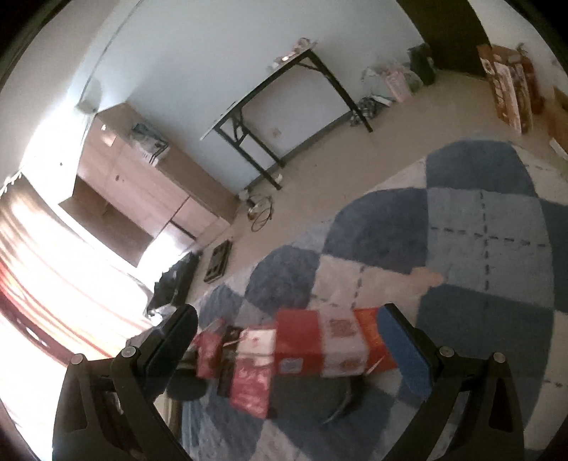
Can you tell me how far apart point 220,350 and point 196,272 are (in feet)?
6.143

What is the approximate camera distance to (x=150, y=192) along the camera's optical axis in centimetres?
165.3

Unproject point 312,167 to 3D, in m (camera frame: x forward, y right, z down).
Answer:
(1.607, 0.197, -0.521)

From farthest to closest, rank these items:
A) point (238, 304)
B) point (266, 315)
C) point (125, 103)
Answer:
point (125, 103) → point (238, 304) → point (266, 315)

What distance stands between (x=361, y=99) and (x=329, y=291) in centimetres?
185.0

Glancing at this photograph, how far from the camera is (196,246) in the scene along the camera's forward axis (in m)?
2.101

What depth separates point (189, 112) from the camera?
61.63 inches

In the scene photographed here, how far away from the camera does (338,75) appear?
1.390 m

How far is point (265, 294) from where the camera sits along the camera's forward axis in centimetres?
30.0

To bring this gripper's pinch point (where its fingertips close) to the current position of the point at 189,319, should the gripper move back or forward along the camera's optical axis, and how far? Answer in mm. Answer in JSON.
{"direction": "back", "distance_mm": 36}

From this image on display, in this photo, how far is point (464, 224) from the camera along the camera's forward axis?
15.2 cm

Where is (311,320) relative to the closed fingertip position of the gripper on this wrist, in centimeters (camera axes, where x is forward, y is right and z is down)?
(2.8, 1.8, 2.6)

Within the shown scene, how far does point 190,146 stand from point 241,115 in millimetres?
605

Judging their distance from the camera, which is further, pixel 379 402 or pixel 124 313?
pixel 124 313

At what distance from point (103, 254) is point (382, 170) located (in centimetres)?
258.8

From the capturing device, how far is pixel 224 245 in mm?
1711

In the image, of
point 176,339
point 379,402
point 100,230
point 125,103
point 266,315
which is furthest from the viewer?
point 100,230

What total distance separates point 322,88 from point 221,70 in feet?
2.761

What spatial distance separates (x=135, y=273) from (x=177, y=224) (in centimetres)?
80.9

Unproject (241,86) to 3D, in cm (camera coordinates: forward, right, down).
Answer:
(145.4, -36.7, -121.4)

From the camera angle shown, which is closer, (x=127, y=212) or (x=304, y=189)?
(x=304, y=189)

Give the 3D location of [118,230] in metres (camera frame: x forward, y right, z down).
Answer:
(1.844, -1.800, -0.066)

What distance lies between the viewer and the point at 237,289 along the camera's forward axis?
1.169ft

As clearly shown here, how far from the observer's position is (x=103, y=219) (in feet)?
5.622

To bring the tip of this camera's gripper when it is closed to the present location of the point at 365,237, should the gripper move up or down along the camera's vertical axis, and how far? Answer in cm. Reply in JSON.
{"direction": "up", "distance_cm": 3.6}

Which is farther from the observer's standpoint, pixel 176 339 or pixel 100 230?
pixel 100 230

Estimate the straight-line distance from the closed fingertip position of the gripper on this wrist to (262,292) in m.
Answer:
0.184
